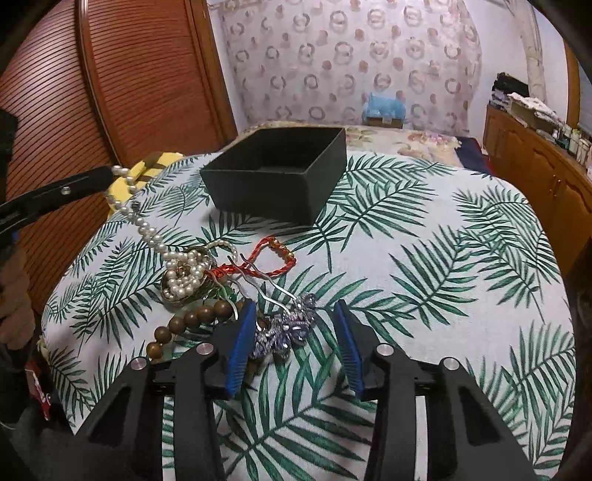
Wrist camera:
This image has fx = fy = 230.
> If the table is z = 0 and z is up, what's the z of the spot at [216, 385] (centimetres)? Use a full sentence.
The spot at [216, 385] is 7.2 cm above the table.
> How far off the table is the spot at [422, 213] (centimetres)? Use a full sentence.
Relative to the table, the height of the spot at [422, 213] is 0.0 cm.
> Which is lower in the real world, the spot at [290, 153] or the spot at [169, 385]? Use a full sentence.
The one that's lower is the spot at [290, 153].
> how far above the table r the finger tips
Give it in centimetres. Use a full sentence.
The tool tip's height over the table is 2.6 cm.
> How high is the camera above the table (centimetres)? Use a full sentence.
The lens's height over the table is 14.5 cm.
